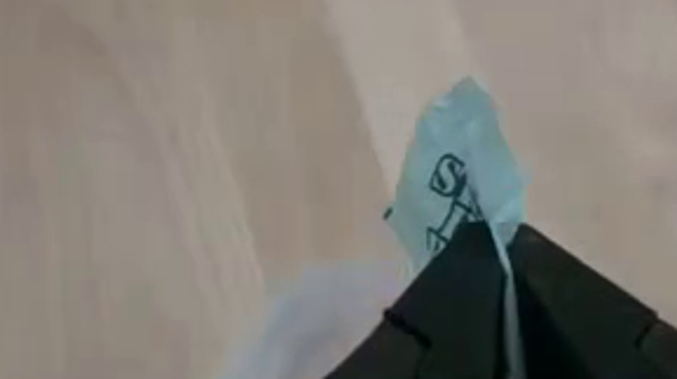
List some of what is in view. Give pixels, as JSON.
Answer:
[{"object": "green-and-white packet", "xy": [457, 178]}]

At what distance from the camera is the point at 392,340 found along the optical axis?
2.80 inches

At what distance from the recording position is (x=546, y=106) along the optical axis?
273mm

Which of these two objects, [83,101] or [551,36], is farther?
[551,36]

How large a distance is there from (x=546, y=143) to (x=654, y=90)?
0.176 ft

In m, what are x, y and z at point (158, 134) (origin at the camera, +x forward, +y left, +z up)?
(0.250, 0.057, 0.018)

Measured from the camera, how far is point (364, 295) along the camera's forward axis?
0.245m

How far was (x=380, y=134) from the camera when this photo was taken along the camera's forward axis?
0.857 ft

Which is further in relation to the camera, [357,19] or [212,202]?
[357,19]

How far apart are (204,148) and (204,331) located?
0.189ft

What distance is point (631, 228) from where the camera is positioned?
264mm

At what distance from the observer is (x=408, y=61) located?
270 mm

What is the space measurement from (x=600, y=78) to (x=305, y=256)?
0.131 meters

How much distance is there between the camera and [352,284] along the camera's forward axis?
245mm

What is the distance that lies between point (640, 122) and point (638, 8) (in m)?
0.051

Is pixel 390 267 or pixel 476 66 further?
pixel 476 66

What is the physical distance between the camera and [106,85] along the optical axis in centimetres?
25.3

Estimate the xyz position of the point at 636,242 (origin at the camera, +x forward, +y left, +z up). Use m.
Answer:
(0.263, -0.106, -0.019)
